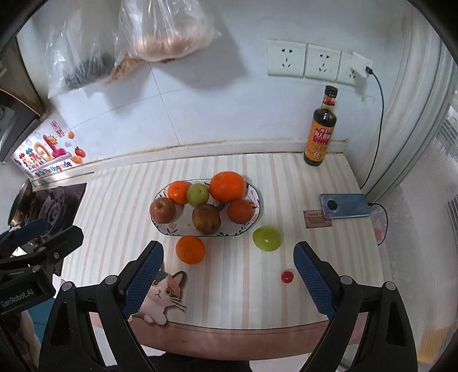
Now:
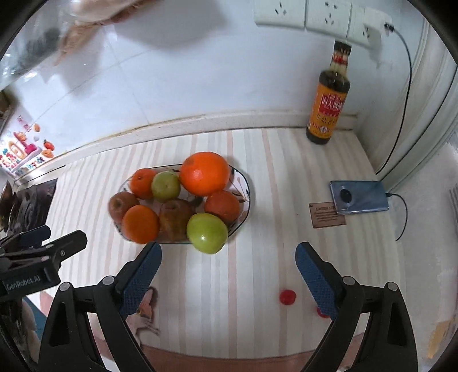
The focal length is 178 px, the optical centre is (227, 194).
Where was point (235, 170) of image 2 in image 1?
[249, 185]
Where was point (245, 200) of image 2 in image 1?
[256, 207]
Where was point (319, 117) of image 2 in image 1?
[312, 145]
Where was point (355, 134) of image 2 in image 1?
[344, 156]
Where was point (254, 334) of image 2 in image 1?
[262, 307]
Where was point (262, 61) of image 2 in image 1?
[271, 102]
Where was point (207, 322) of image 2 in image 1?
[226, 297]
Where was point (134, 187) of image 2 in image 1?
[172, 194]
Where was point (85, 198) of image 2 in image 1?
[119, 201]
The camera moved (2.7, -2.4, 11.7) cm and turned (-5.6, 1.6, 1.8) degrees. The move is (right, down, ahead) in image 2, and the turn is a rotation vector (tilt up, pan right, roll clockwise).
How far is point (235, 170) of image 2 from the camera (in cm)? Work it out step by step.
Match in image 1: (249, 185)
Lens distortion: small
With the camera's turn undone = (249, 185) rotated by (5.6, -1.6, -1.8) degrees = (244, 167)
Parallax in x = 244 - 235 = 9 px, too small to triangulate
Depth: about 32.3 cm
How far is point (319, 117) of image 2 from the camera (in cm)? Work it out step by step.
Match in image 1: (312, 145)
Lens distortion: too large to triangulate
Depth: about 31.0 cm
